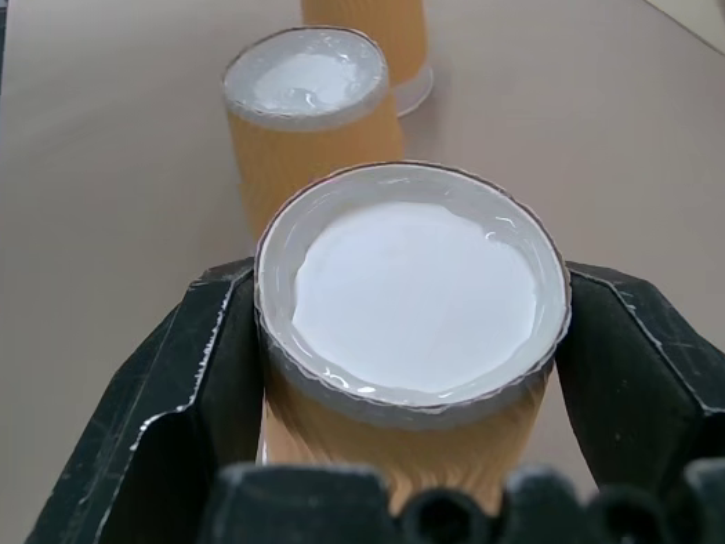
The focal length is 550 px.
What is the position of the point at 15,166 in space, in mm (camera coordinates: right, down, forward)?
(-192, -59, 300)

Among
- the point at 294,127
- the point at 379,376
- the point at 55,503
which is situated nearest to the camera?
the point at 55,503

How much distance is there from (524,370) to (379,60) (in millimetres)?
136

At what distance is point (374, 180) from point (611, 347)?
0.053m

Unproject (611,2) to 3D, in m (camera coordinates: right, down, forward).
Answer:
(0.163, -0.177, 0.346)

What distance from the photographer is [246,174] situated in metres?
0.192

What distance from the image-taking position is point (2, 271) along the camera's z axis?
0.257 m

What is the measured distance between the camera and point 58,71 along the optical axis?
0.351 meters

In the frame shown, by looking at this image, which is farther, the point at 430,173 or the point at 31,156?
the point at 31,156

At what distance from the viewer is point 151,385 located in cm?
6.4

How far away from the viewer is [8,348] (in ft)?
0.766

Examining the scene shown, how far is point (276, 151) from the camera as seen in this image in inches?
6.91

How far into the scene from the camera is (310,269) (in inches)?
3.75

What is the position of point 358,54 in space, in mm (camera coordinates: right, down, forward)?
(-1, -76, 186)

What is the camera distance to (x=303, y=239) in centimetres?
9.9

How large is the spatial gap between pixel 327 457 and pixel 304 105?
11.7cm

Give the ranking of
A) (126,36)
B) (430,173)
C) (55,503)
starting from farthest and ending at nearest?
(126,36) > (430,173) > (55,503)

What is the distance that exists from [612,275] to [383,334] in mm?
39

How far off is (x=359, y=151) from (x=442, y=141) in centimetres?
11.2

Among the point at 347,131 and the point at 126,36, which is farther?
the point at 126,36

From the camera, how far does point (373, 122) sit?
178 mm

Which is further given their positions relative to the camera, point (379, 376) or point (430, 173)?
point (430, 173)
